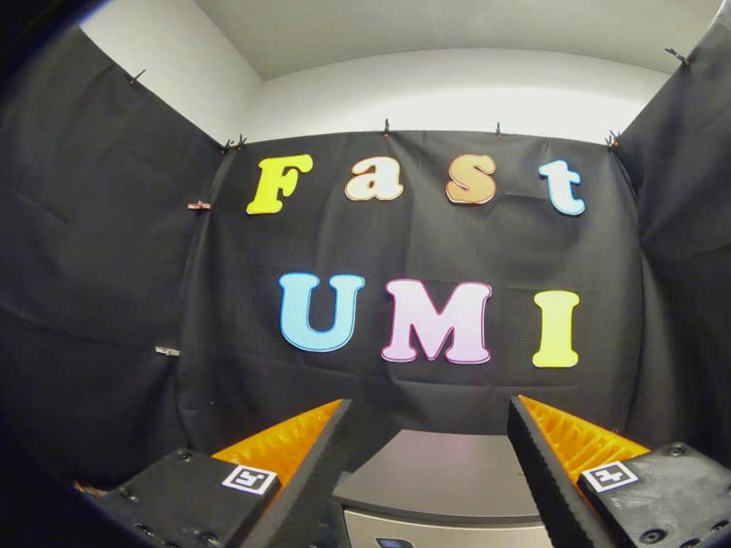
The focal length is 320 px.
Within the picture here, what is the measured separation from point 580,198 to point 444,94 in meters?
1.369

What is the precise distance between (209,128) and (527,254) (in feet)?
7.940

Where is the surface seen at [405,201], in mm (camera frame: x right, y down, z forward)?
(147, -317, 1179)

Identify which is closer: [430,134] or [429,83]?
[430,134]

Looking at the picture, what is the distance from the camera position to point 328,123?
1.973m

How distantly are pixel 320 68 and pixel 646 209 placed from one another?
9.315 feet

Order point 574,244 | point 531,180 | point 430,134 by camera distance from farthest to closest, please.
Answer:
point 430,134 → point 531,180 → point 574,244

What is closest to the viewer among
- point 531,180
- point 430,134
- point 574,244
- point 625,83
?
point 574,244

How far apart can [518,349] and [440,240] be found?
19.92 inches

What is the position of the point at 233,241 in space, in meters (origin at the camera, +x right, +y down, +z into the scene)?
(-0.581, -0.156, 1.304)

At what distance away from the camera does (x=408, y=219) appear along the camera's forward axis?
3.775ft

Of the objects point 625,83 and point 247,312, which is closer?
point 247,312

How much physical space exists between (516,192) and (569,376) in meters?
0.790

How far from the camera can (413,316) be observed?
3.364 feet

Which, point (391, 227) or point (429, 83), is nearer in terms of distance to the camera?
point (391, 227)

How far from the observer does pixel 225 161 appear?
151.1cm

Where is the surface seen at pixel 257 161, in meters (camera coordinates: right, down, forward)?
(-0.570, -0.628, 1.450)

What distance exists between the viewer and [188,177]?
131.3 centimetres

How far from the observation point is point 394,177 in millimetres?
1229

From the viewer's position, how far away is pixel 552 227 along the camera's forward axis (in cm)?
98.4

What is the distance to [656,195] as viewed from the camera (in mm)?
733

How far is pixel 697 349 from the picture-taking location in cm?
47.7

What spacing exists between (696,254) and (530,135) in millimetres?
951
